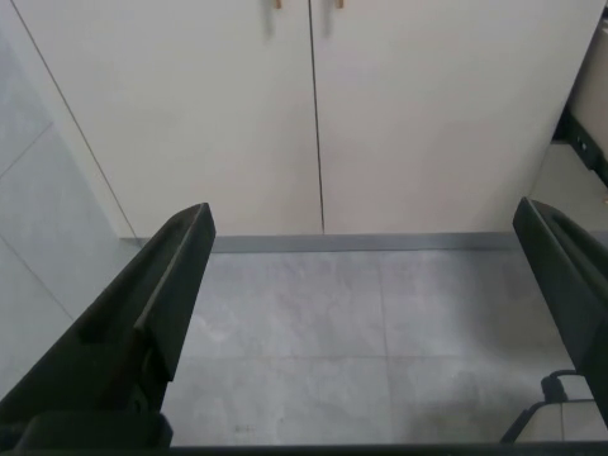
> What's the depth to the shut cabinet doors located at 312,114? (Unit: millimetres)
around 676 millimetres
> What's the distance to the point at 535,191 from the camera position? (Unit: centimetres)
around 76.4 centimetres
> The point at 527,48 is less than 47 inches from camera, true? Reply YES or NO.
YES
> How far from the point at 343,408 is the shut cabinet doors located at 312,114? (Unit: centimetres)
around 52.0 centimetres
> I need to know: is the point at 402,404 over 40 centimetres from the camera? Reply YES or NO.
YES
